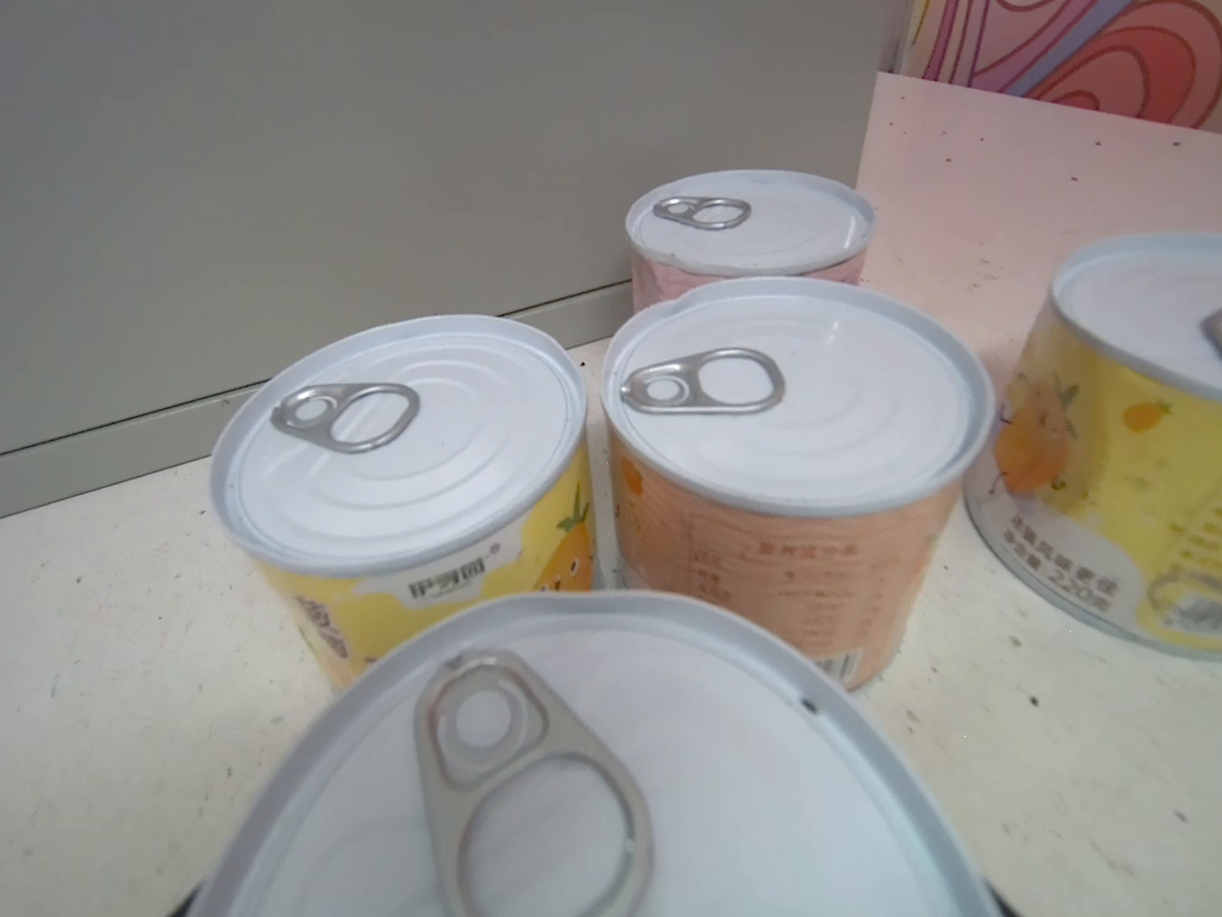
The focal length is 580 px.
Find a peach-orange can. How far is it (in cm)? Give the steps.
Position in the image: (797, 407)
Opposite edges: (603, 383), (943, 524)
Size in the image = sqrt((943 - 603)^2 + (524 - 383)^2) = 368 px
Actual size: about 6.8 cm
Depth = focal length * actual size / size in the image = 580 * 6.8 / 368 = 10.7 cm
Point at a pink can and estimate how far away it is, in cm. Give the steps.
Position in the image: (716, 226)
Opposite edges: (632, 247), (874, 217)
Size in the image = sqrt((874 - 632)^2 + (247 - 217)^2) = 244 px
Actual size: about 7.4 cm
Depth = focal length * actual size / size in the image = 580 * 7.4 / 244 = 17.6 cm
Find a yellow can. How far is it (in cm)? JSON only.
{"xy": [1189, 472], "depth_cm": 11.3}
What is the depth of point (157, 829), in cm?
12.4
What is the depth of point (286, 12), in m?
0.157
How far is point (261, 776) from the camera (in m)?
0.131
